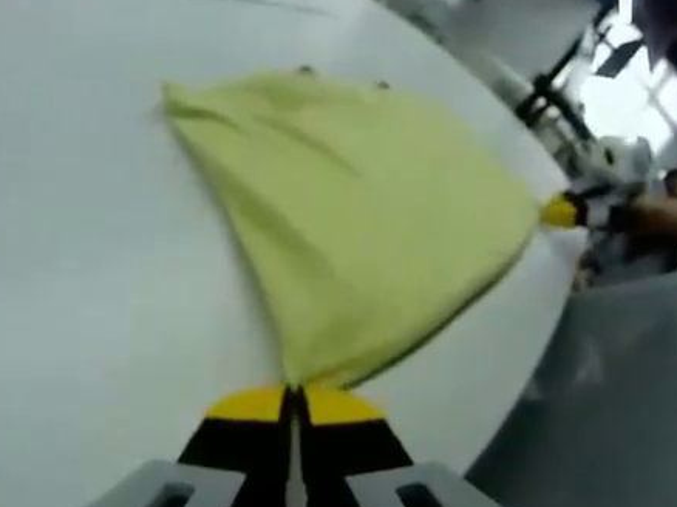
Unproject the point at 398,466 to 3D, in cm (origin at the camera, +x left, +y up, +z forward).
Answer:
(-1.6, -5.1, 6.7)

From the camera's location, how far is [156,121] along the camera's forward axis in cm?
16.7

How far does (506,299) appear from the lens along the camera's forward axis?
237mm

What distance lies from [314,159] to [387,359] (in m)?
0.123

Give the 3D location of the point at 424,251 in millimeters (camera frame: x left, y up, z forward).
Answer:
(-53, 1, 200)

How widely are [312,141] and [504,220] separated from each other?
8.09 inches

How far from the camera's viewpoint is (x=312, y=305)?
0.462 feet

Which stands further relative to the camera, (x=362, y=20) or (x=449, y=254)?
(x=362, y=20)

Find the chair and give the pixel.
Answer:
(619, 411)

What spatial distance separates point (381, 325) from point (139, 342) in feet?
0.345

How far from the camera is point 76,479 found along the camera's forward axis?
0.214 feet

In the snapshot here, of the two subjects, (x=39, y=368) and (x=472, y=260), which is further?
(x=472, y=260)

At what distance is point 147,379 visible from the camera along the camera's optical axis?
100 millimetres

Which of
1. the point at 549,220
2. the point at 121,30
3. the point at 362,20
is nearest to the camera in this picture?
the point at 121,30

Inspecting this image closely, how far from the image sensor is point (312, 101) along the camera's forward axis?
0.234 metres

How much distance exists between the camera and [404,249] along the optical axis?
190mm

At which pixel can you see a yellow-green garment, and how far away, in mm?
[356,212], 188 mm

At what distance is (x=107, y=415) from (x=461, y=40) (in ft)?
17.535

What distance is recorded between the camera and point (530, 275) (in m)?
0.281
